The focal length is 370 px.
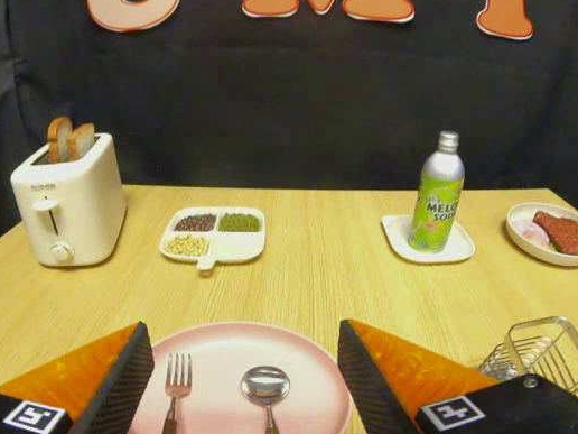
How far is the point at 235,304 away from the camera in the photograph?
42.0 cm

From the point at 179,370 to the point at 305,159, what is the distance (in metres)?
0.56

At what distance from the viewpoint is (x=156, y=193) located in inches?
27.61

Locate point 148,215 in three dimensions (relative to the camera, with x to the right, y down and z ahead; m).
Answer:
(-0.247, 0.001, 0.615)

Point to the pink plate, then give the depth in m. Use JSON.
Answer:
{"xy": [303, 359], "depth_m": 0.333}

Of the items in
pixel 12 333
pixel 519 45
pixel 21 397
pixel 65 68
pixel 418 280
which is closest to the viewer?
pixel 21 397

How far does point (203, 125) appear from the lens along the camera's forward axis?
29.40 inches

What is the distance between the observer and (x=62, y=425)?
64 mm

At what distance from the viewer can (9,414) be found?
2.30 inches

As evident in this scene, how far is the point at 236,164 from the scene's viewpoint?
2.570ft

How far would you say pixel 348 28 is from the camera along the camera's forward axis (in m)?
0.63

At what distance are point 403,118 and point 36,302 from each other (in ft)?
2.44

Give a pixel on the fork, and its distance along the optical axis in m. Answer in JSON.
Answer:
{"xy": [169, 432], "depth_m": 0.236}

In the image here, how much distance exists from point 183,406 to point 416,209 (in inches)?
15.89

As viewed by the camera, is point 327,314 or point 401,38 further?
point 401,38

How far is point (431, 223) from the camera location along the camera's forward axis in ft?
1.58

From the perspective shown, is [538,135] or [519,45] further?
[538,135]

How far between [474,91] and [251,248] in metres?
0.59

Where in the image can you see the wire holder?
(546,352)

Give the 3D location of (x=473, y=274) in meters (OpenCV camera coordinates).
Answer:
(0.259, 0.097, 0.465)
